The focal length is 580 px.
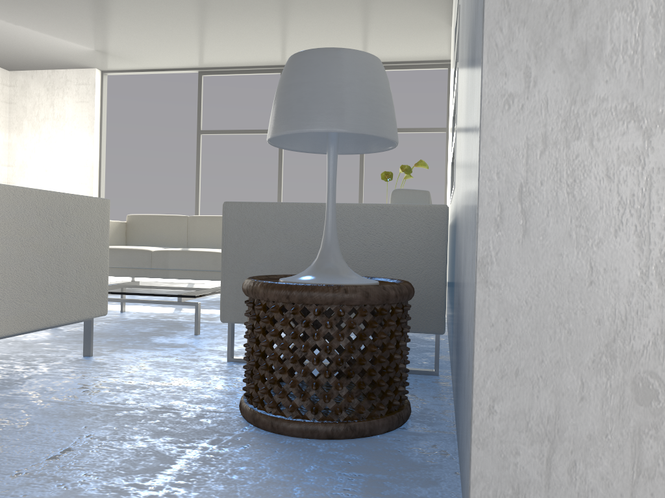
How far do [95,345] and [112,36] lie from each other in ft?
14.8

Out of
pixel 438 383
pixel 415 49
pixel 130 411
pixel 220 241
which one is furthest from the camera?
pixel 415 49

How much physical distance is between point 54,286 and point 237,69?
5415mm

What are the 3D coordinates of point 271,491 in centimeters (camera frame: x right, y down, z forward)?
(-11, 44, 104)

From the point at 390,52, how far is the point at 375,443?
5489 mm

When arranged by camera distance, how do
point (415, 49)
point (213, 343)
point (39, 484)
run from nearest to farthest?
point (39, 484)
point (213, 343)
point (415, 49)

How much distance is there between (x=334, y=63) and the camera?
4.53ft

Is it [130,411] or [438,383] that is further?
[438,383]

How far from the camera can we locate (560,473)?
821 millimetres

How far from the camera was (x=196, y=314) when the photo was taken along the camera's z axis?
8.86 feet

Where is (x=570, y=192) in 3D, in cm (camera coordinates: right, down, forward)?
(34, -8, 82)

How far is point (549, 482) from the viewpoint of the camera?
32.4 inches

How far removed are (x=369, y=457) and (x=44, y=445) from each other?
693 millimetres

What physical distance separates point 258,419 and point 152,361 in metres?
0.88

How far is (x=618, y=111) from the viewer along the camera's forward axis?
80cm

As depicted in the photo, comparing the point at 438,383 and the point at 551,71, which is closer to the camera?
the point at 551,71

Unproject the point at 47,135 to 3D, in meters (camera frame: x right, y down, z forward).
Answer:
(-3.53, -1.41, 7.12)

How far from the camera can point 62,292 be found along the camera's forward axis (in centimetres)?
190

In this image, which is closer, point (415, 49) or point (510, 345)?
point (510, 345)

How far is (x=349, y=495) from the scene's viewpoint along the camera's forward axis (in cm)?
103

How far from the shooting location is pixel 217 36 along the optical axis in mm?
5791

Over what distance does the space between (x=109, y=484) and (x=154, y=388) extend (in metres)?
0.69

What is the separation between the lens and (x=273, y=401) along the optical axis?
53.7 inches
